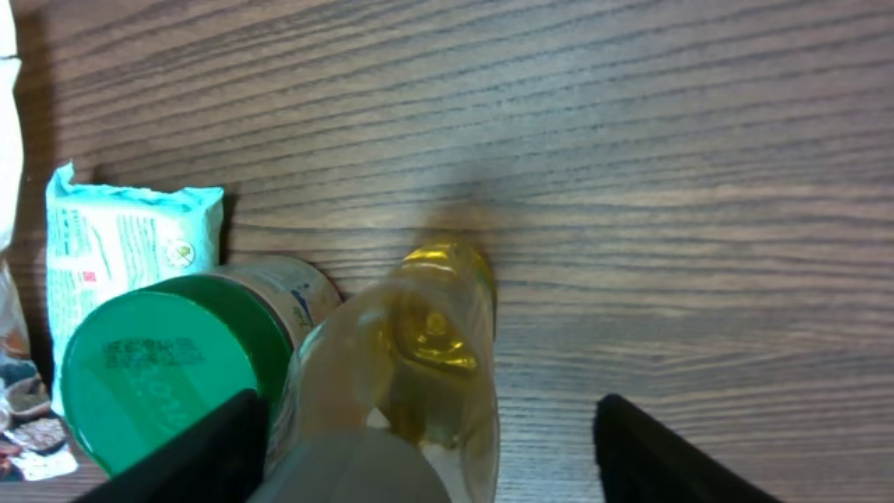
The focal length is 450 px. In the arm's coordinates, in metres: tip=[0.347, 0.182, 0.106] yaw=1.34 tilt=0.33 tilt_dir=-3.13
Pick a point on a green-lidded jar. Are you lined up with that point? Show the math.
Green-lidded jar: at (187, 341)
Spot straight below the gripper: (464, 299)
Offset right in the picture ≈ -0.078 m
Offset up in the picture ≈ 0.003 m
Picture right, in the arm's axes = (cos(yaw), sin(yaw)) = (cos(1.34), sin(1.34)) = (0.229, 0.973)
Picture up, in the arm's axes = (-sin(yaw), cos(yaw)) = (-0.973, 0.229)
Move = offset right · picture right + offset up · picture up = -0.078 · (0.229, 0.973) + 0.003 · (-0.973, 0.229) = (-0.021, -0.075) m
Target = tip + move = (0.347, 0.182) + (-0.021, -0.075) = (0.326, 0.107) m
Length of the move = √((-0.021)² + (-0.075)²) = 0.078 m
Lined up (within 0.02 m)? 0.078 ≥ 0.02, so no
